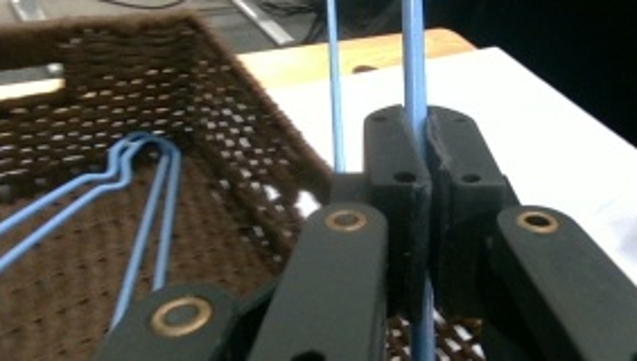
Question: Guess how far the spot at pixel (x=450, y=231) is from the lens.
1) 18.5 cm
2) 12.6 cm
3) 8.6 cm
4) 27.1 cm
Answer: 3)

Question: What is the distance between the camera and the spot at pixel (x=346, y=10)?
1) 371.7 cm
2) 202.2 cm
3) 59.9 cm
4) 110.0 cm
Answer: 2)

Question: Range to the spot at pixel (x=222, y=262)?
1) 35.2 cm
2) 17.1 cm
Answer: 1)

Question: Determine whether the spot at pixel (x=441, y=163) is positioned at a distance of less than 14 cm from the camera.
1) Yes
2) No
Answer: 1)

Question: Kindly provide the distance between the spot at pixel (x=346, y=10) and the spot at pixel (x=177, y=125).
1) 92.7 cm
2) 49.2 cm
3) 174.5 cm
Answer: 3)

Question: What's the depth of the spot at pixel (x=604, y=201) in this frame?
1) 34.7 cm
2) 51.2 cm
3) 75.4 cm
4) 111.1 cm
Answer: 2)

